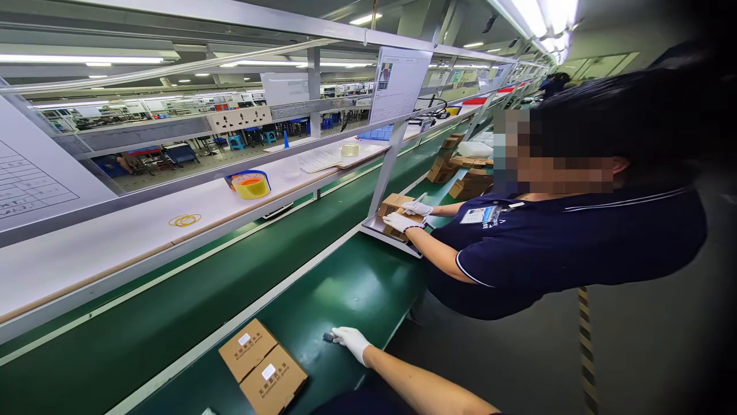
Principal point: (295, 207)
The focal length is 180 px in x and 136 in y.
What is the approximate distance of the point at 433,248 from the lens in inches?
22.96

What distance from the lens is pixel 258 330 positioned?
557 millimetres

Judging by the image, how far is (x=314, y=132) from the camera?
39.10 inches

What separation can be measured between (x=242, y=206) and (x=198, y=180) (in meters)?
0.25

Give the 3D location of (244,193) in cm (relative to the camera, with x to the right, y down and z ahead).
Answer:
(-13.5, -4.8, 48.3)

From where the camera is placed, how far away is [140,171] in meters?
4.44

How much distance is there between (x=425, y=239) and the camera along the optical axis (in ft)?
2.03

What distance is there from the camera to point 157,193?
0.829ft

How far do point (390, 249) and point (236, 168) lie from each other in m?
0.92

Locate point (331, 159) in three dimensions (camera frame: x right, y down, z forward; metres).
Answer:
(0.133, -0.232, 0.663)

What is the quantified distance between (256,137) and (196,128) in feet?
18.96

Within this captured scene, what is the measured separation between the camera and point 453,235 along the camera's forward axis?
0.58 metres

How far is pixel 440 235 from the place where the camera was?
65.0cm

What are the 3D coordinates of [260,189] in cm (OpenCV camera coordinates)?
(-9.4, -6.4, 48.9)

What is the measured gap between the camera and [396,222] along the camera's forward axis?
2.536 ft
